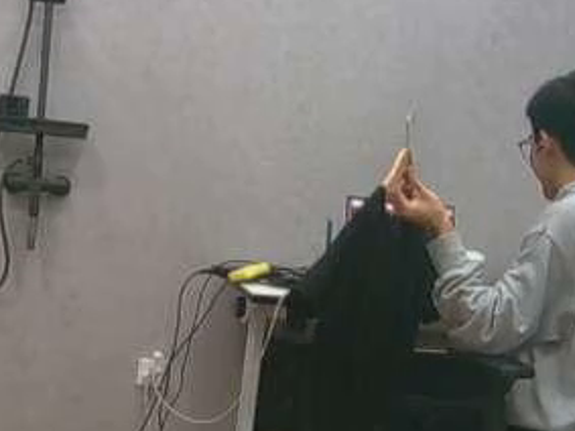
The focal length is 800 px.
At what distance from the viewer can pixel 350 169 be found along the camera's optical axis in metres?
2.601

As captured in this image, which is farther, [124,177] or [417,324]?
[124,177]

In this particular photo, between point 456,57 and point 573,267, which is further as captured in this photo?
point 456,57

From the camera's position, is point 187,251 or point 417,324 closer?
point 417,324

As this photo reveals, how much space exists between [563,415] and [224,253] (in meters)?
1.192

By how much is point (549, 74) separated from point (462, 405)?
133.3 centimetres

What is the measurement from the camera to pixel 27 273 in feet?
7.753

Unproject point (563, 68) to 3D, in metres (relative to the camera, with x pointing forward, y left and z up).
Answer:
(2.718, -0.844, 0.444)

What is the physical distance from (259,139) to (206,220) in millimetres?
295

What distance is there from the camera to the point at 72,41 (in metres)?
2.365

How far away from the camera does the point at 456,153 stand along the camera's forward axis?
8.804 ft

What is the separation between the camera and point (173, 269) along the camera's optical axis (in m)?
2.477

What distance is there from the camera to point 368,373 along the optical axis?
1.850 meters

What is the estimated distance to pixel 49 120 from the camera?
224.5cm

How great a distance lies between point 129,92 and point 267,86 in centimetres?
41.9

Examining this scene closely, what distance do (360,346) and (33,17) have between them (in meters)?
1.346

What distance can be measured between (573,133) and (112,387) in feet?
4.873

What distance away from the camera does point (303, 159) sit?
2.561m

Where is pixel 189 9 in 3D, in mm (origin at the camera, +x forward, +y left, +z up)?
(2447, 295, 604)

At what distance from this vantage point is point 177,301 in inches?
97.81

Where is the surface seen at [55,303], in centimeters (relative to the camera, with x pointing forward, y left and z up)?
(238.9, 71.0, -26.9)
